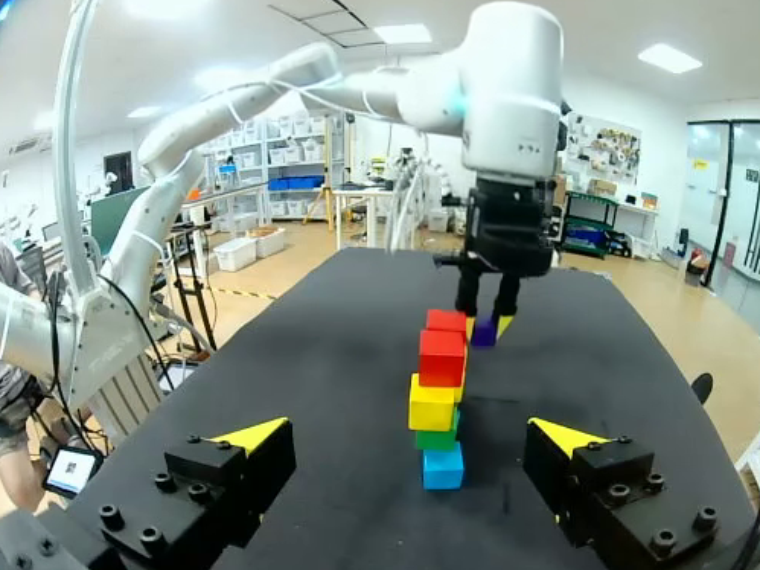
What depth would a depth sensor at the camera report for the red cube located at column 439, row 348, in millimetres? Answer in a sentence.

In camera coordinates, the red cube located at column 439, row 348 has a depth of 216 mm.

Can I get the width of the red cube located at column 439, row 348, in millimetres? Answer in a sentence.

To fit around the red cube located at column 439, row 348, the fingers should spread 29 mm.

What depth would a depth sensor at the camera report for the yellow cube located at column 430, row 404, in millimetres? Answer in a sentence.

The estimated depth of the yellow cube located at column 430, row 404 from the camera is 211 mm.

